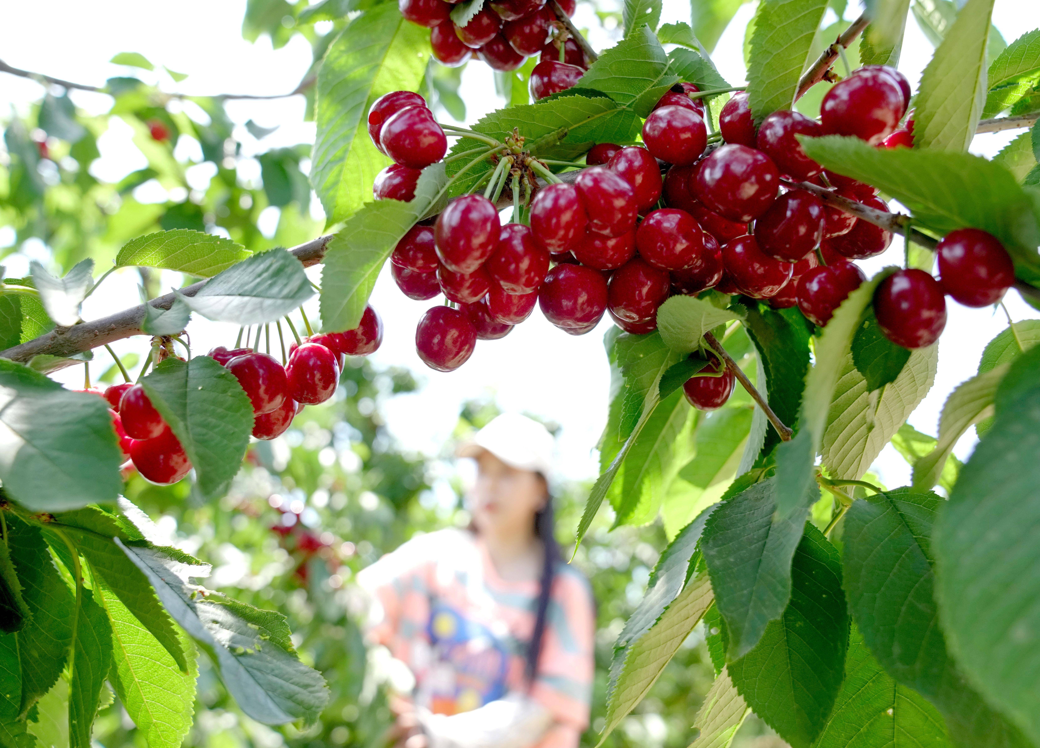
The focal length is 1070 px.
> How far apart, point to point, are the green leaf at [751, 562] and the cherry at [737, 182]? Round it.
5 inches
> I'd like to know the distance between the cluster of cherries at [259, 388] and the serrated leaf at [204, 417]. Round it.
2 inches
> I'm trying to tell which is farther from the camera, the green leaf at [751, 562] or the cluster of cherries at [259, 388].
The cluster of cherries
> Is the cherry at [737, 182] nearer than 6 inches to the camera or not?
No
